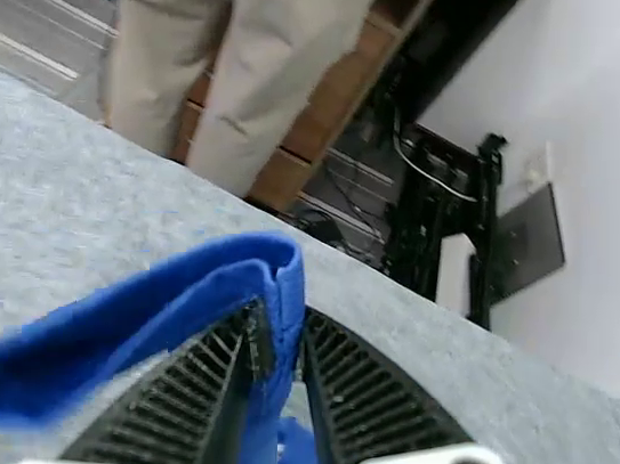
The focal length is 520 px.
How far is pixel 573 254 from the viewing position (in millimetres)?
934

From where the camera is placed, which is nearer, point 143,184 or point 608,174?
point 143,184

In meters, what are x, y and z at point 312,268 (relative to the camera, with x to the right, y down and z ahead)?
(0.002, 0.029, 0.417)

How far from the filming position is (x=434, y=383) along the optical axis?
0.40 meters

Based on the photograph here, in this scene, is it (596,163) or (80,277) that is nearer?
(80,277)

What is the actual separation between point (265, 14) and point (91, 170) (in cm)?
39.7

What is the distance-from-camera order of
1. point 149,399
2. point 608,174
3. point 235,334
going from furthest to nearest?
point 608,174 → point 235,334 → point 149,399

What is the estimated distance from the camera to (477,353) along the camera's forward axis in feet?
1.39

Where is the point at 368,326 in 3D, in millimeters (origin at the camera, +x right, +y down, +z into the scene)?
(45, 73, 404)

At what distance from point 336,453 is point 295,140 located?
39.51 inches

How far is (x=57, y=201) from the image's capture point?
383 mm

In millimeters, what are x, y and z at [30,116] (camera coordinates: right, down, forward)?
(-226, -93, 417)

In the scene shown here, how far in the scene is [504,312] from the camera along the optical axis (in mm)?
1048

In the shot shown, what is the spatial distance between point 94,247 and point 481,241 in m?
0.99

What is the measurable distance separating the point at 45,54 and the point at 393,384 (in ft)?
4.71

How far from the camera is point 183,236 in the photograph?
399 mm

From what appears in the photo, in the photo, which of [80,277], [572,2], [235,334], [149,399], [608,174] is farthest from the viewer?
[572,2]

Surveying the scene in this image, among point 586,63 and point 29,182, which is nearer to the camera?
point 29,182

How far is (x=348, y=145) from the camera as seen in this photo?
143.2cm

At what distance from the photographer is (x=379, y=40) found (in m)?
0.88

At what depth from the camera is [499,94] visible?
4.316 ft

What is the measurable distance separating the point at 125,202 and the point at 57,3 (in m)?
1.28

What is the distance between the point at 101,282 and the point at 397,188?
1111mm
